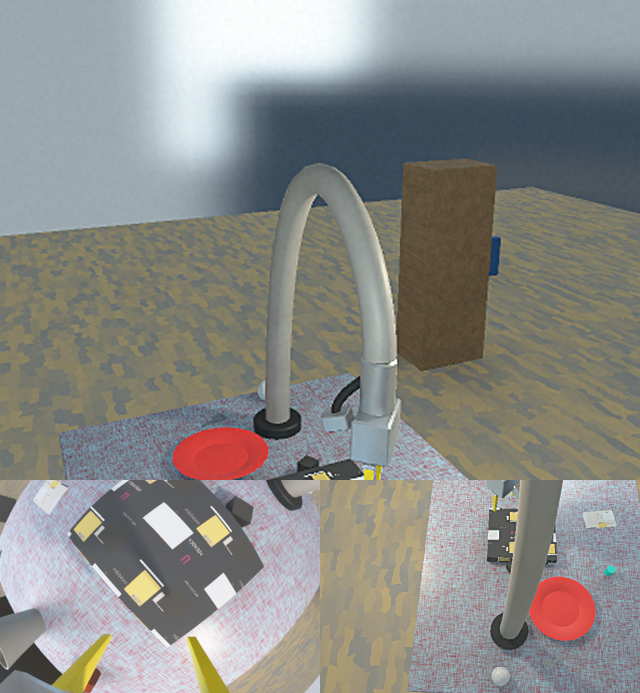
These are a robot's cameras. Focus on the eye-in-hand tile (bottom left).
Straight-line range from the fingertips to the card: 9.9 inches.
